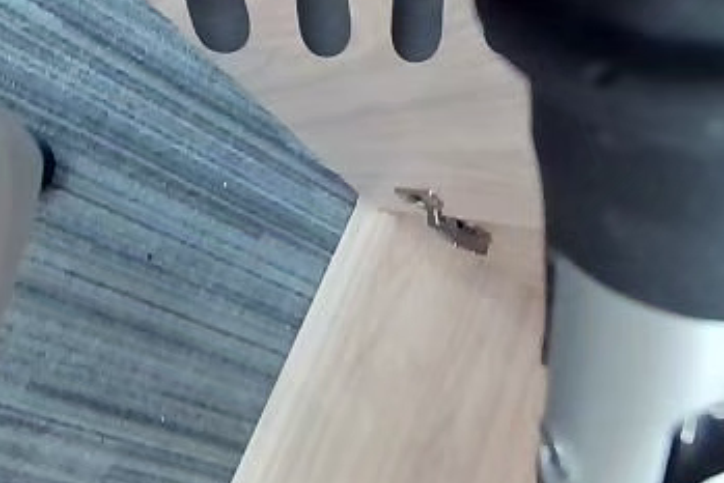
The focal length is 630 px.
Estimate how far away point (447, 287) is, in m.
0.69
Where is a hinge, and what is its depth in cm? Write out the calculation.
Position in the image: (463, 235)
Edge pixels: (400, 189), (488, 250)
Span in pixels = sqrt((488 - 400)**2 + (250 - 189)**2) = 107 px
Physical span ~ 10.1 cm
Distance = focal length * physical span / span in pixels = 630 * 10.1 / 107 = 59.5 cm
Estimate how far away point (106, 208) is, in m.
0.58
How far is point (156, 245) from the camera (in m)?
0.60
